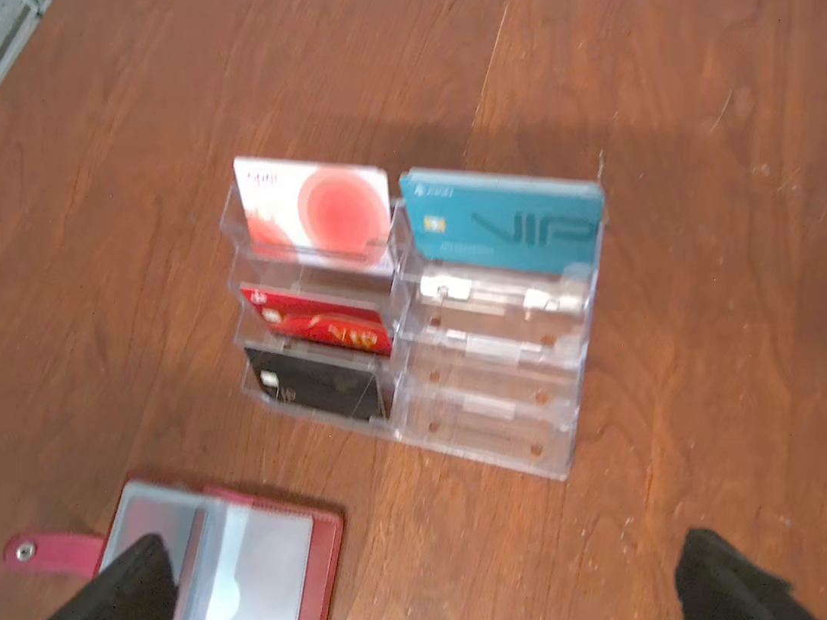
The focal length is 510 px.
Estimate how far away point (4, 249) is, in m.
0.456
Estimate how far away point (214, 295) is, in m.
0.387
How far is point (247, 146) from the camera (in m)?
0.432
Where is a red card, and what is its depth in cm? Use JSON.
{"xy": [314, 319], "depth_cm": 29.4}
